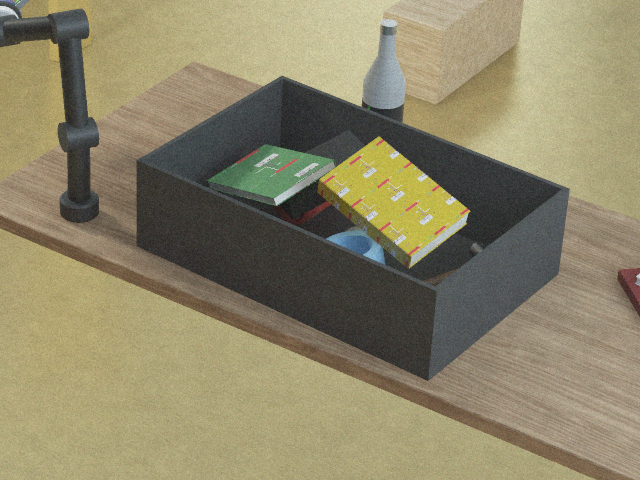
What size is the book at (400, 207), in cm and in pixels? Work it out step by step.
Actual size: about 21.2 cm
Endpoints: (345, 161), (442, 242)
Size in the image = sqrt((442 - 345)^2 + (242 - 161)^2) = 126 px
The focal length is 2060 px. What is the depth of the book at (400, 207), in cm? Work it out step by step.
Distance = focal length * actual size / size in the image = 2060 * 21.2 / 126 = 346.6 cm
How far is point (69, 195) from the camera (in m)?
3.561
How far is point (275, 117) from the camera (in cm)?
371.9
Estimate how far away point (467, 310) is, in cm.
325.6
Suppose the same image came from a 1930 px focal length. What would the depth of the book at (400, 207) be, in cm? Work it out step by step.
Distance = focal length * actual size / size in the image = 1930 * 21.2 / 126 = 324.7 cm
